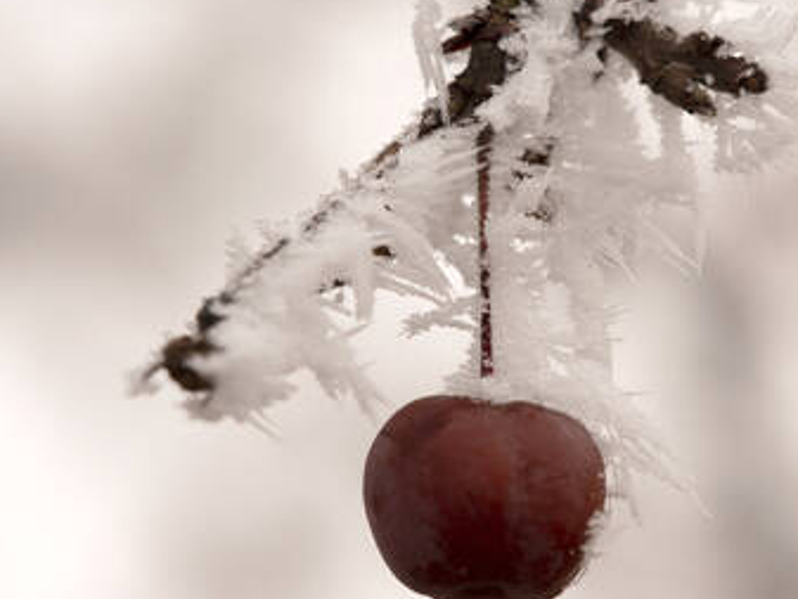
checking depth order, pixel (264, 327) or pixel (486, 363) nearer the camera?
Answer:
pixel (264, 327)
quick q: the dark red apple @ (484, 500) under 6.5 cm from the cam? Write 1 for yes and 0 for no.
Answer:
0
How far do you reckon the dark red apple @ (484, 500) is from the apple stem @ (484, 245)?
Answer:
around 2.2 cm
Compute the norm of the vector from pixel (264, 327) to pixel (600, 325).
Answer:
around 4.9 cm
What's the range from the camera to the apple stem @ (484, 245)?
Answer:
around 15.4 cm
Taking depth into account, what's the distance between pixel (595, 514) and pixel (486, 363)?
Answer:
around 1.6 cm
